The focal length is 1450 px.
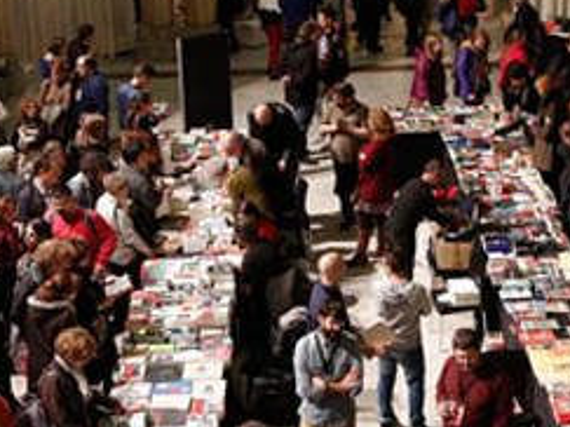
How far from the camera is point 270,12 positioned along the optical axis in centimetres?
1954

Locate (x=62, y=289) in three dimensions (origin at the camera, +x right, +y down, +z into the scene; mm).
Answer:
(-1346, 463, 8916)

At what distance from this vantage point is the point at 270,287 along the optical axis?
9719mm

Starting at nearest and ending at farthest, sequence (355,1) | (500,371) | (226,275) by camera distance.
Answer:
(500,371) → (226,275) → (355,1)

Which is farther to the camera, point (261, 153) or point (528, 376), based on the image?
point (261, 153)

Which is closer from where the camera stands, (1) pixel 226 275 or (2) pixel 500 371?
(2) pixel 500 371

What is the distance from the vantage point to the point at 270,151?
41.2 ft

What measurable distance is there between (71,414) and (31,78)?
1211cm

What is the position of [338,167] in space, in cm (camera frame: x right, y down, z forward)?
(50, -42, 1319)

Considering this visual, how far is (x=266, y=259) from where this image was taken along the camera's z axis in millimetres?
9689

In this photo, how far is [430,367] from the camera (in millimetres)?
10752

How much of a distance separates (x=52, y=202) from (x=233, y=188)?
1586mm

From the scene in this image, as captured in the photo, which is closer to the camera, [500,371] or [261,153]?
[500,371]

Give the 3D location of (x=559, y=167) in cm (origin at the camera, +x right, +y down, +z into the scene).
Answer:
(244, -41, 1270)

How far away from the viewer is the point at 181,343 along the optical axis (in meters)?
9.47

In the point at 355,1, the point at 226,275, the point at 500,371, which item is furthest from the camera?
the point at 355,1

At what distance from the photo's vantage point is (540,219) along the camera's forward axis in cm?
1138

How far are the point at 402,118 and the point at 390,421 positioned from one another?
520 centimetres

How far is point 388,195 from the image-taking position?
12358 mm

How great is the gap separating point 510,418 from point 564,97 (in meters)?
5.13

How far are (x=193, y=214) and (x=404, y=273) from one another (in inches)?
117

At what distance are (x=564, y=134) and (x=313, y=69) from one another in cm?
396

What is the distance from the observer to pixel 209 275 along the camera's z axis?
1051 cm
